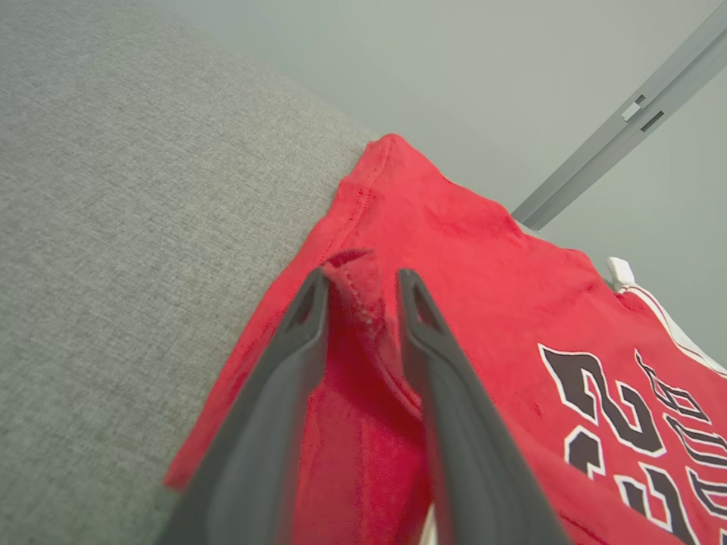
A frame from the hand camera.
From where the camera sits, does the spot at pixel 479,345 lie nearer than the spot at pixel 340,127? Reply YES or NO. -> YES
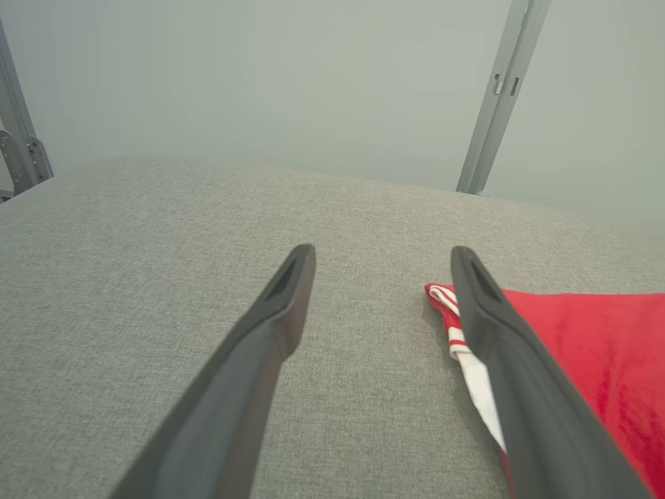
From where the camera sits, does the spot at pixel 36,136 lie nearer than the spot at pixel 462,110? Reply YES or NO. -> NO
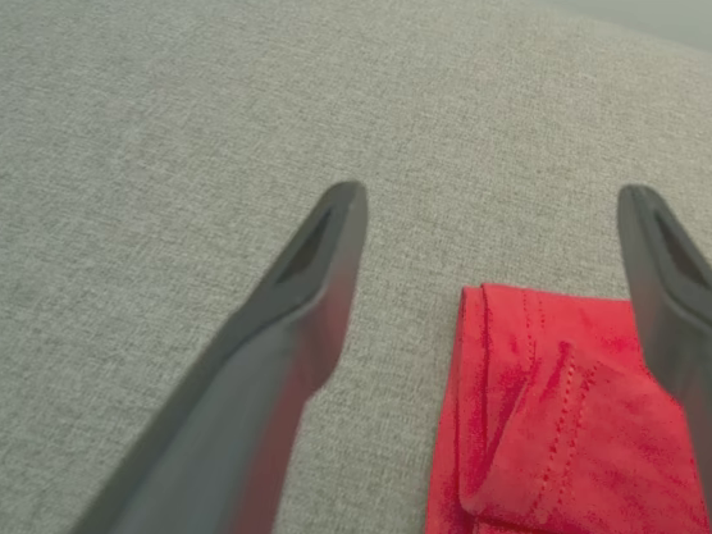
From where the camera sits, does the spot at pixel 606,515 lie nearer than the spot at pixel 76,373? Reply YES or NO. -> YES
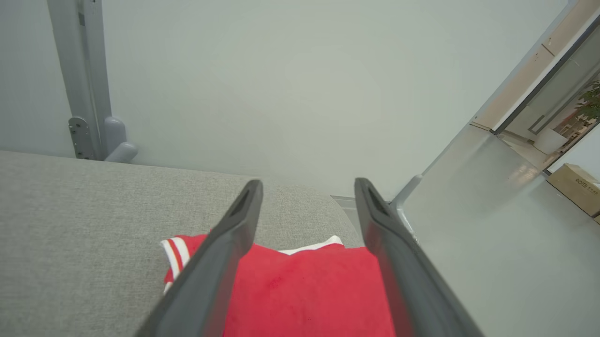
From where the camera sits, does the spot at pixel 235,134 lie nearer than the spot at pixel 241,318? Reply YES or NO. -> NO
